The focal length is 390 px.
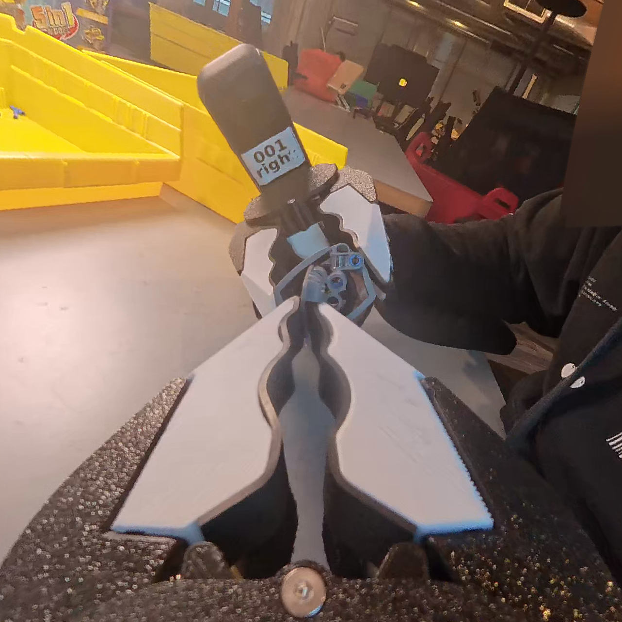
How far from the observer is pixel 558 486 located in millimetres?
229

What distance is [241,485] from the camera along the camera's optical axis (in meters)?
0.068

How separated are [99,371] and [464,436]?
0.220 m

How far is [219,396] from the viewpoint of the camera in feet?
0.293

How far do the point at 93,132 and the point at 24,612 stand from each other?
0.557 meters

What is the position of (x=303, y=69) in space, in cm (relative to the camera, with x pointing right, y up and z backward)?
(-5.1, 183.9, -324.2)

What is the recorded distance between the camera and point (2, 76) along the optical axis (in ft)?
1.723

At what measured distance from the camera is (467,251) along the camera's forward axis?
40.3cm

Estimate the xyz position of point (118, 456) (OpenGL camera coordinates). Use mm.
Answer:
(-37, -29, -74)

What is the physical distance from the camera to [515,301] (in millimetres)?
412

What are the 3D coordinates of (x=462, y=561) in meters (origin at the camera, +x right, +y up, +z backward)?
(0.023, -0.039, -0.056)

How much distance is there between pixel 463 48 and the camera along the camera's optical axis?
531.2cm

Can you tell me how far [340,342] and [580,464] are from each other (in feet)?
0.667

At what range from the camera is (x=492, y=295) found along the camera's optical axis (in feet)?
1.350

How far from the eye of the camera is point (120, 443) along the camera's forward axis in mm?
77

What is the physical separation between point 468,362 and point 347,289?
272 millimetres
